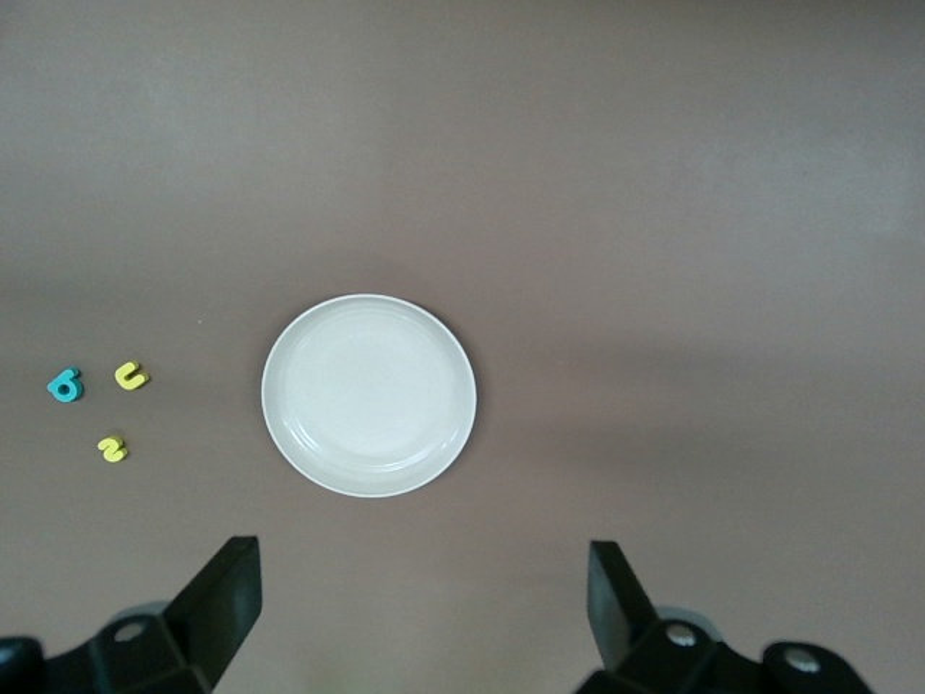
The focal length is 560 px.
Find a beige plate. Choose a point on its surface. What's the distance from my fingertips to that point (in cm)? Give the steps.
Where the fingertips would meet: at (429, 553), depth ≈ 16.4 cm
Beige plate: at (367, 396), depth ≈ 54.2 cm
Ahead = object depth − fingertip depth = 54.2 − 16.4 = 37.8 cm
Right of the fingertips ≈ -8.4 cm
Down from the fingertips ≈ -1.4 cm
Straight-line distance = √(ahead² + right² + down²) = √(37.8² + (-8.4)² + (-1.4)²) = 38.7 cm
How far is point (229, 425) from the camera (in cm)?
55.1
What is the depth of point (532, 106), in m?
0.485
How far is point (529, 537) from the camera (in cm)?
58.2
